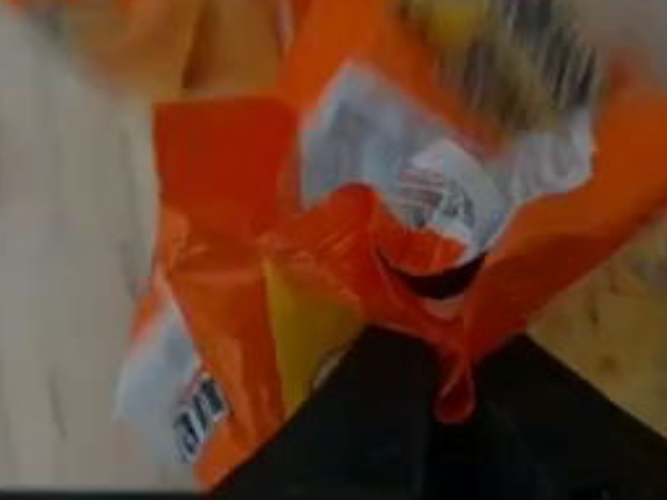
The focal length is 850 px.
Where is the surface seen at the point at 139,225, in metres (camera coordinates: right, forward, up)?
(-0.068, 0.300, 0.009)

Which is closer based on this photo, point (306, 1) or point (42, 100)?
point (306, 1)

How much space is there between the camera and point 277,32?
0.154 meters

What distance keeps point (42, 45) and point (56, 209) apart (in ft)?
0.208

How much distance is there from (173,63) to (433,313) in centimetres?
9.6

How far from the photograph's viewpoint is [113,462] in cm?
30.0

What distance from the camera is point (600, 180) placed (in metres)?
0.093

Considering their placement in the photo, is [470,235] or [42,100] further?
[42,100]

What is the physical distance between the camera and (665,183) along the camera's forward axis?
92mm

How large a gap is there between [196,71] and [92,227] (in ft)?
0.513

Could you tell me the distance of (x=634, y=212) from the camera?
90mm

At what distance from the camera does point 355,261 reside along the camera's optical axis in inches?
3.76

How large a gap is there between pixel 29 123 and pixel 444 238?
26.2cm

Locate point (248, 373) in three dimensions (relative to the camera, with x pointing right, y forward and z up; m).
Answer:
(-0.011, 0.111, -0.016)

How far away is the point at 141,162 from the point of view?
0.300 m

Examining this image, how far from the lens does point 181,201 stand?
11.1 cm
